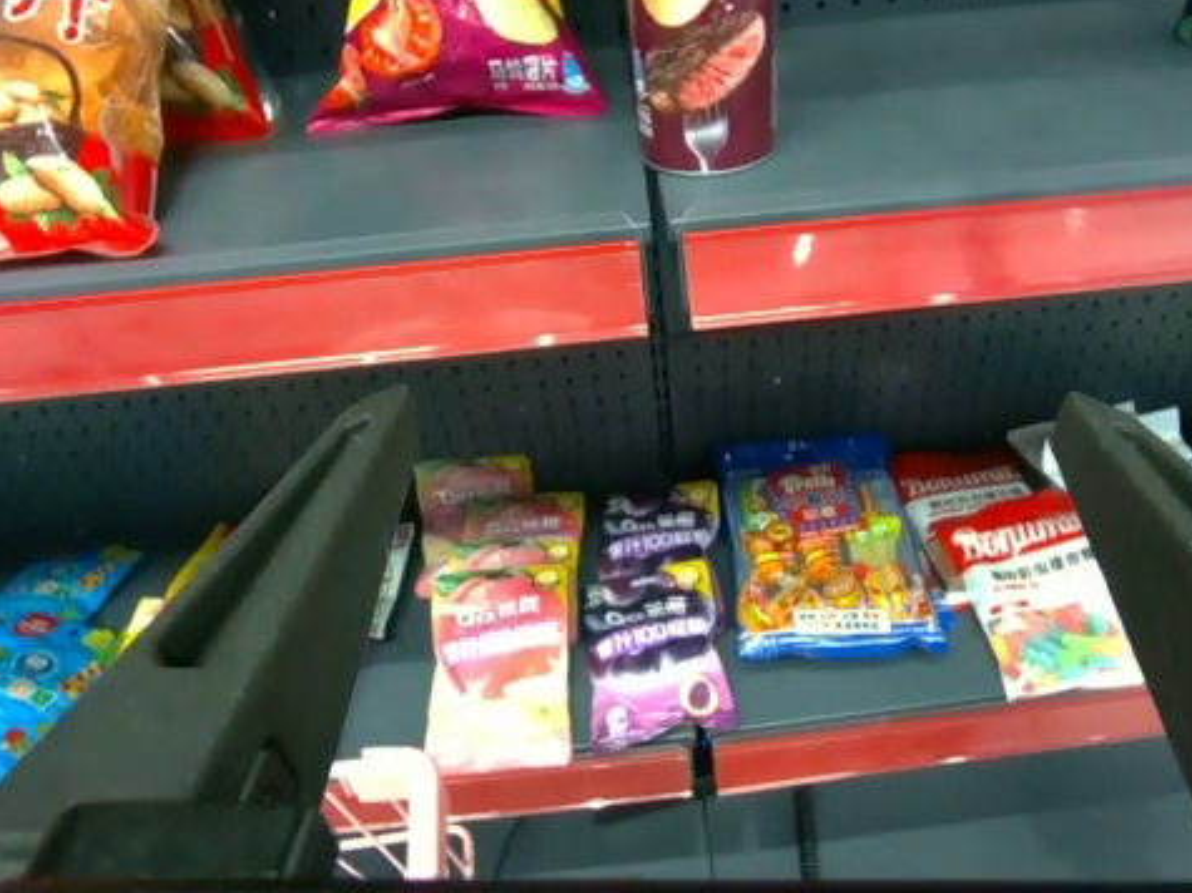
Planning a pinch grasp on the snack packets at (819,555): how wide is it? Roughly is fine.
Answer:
15 cm
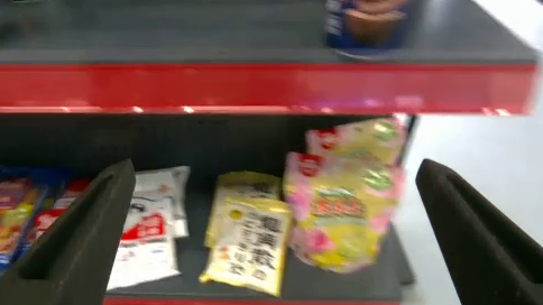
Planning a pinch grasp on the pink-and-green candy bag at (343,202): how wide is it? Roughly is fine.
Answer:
15 cm
